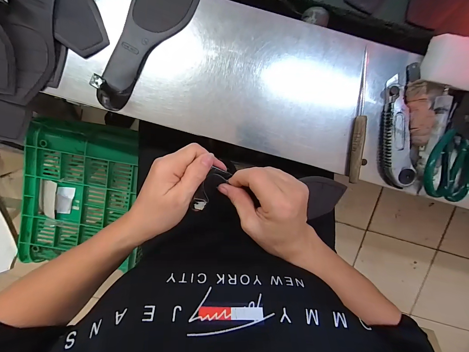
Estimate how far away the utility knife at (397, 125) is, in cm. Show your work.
Opposite edges: (389, 79), (402, 189)
Actual size across the line of sight ≈ 17.1 cm
Size in the image = √((402 - 389)² + (189 - 79)²) = 111 px
Focal length ≈ 220 px
Depth = focal length · actual size / size in the image = 220 · 17.1 / 111 = 33.9 cm
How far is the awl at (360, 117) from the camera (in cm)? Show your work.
Opposite edges: (366, 47), (355, 183)
Actual size across the line of sight ≈ 20.6 cm
Size in the image = √((366 - 355)² + (183 - 47)²) = 136 px
Depth = focal length · actual size / size in the image = 220 · 20.6 / 136 = 33.3 cm
